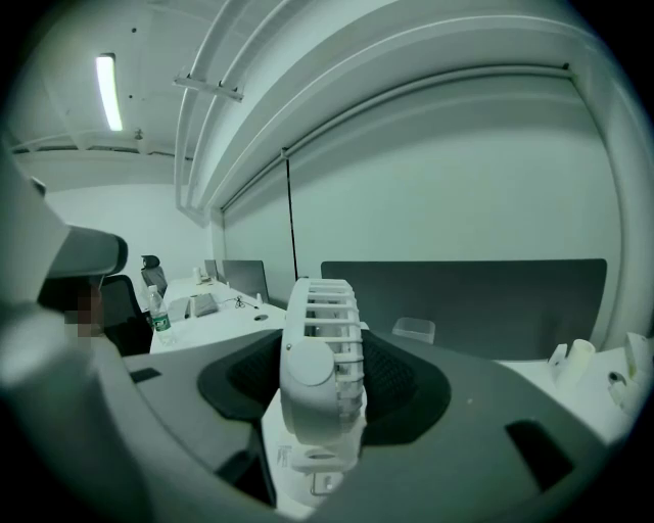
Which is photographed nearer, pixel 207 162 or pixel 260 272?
pixel 260 272

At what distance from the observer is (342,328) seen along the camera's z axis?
0.284 ft

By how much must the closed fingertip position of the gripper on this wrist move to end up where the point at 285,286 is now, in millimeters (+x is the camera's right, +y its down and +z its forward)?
(-310, 186, 1082)

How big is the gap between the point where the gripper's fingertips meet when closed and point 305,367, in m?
0.038

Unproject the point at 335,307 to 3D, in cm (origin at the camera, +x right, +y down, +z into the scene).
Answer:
(0.6, 3.2, 9.1)

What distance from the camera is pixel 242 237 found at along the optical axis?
168.3 cm

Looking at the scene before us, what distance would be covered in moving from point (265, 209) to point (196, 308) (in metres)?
0.935

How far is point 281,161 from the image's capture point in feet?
3.500

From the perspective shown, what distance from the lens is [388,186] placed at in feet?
1.968

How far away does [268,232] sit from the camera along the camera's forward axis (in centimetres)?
128.0

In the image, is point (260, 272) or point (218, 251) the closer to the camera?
point (260, 272)

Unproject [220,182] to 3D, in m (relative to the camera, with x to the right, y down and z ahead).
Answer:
(-1.325, -0.934, 1.610)

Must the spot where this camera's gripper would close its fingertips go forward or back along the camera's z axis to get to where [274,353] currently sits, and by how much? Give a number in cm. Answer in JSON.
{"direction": "back", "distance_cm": 3.0}

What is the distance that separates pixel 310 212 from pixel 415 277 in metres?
0.740

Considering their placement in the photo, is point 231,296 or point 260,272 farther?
point 231,296

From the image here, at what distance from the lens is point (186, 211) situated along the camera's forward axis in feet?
7.202

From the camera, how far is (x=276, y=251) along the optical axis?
4.019 feet

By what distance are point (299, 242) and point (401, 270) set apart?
2.506 feet

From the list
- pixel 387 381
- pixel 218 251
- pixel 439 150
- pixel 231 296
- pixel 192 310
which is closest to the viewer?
pixel 387 381

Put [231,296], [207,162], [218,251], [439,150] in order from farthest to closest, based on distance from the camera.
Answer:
[218,251]
[207,162]
[231,296]
[439,150]

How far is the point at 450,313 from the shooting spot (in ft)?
0.927

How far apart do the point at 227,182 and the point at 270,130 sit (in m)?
0.901

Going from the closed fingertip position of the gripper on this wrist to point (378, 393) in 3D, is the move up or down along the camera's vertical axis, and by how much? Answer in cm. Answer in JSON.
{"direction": "down", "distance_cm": 2.3}

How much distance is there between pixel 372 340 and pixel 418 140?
0.749 m

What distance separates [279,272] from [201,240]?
2276 millimetres

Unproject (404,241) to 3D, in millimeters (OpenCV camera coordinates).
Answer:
(322, -61, 590)

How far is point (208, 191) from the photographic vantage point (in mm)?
1800
